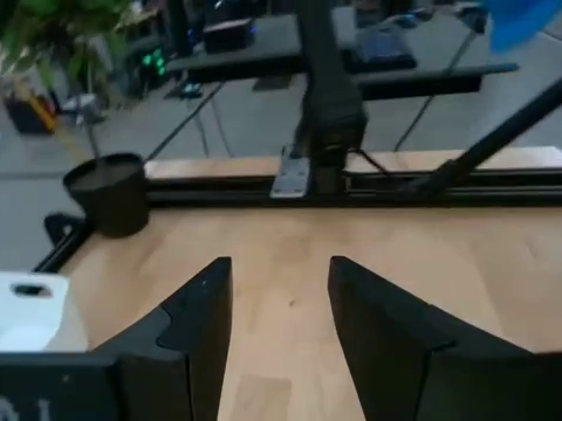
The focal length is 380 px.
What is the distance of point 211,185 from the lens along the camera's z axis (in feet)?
2.118

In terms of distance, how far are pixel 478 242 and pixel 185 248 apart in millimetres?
378

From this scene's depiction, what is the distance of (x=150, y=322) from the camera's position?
0.217 ft

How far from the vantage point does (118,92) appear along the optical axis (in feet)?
15.819

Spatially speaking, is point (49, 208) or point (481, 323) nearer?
point (481, 323)

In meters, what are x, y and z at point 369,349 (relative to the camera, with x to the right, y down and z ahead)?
(0.018, 0.029, 0.081)

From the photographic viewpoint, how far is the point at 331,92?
0.502 m

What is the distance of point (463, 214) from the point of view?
1.750 ft

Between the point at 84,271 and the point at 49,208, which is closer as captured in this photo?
the point at 84,271

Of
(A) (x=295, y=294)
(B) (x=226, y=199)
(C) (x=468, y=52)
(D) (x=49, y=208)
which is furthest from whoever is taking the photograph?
(D) (x=49, y=208)

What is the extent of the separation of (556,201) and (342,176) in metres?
0.277

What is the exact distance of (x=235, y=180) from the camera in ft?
2.105

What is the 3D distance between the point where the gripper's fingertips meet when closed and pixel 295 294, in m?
0.336

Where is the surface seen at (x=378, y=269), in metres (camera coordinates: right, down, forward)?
(0.114, 0.070, 0.459)

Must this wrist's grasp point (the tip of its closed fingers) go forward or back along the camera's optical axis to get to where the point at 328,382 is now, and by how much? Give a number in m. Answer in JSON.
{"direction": "forward", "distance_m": 0.231}

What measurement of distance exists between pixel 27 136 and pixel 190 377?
16.378ft

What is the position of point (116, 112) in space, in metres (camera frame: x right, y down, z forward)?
(-1.987, -1.179, 4.407)

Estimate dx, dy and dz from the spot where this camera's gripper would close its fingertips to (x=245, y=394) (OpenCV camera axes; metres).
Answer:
(-0.033, 0.146, 0.227)

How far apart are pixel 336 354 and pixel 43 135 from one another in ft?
15.268

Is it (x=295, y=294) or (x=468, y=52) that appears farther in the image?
(x=468, y=52)

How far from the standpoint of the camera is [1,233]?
2.350 m

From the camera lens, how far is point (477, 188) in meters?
0.553

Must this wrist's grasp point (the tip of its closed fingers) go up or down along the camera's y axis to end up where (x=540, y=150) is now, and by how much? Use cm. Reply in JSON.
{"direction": "up", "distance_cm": 12.0}

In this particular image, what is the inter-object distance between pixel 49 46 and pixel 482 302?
56.0 cm

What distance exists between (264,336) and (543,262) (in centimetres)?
32.2

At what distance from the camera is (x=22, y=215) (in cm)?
252.0

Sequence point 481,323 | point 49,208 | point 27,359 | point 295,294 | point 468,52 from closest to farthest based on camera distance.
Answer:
point 27,359 < point 481,323 < point 295,294 < point 468,52 < point 49,208
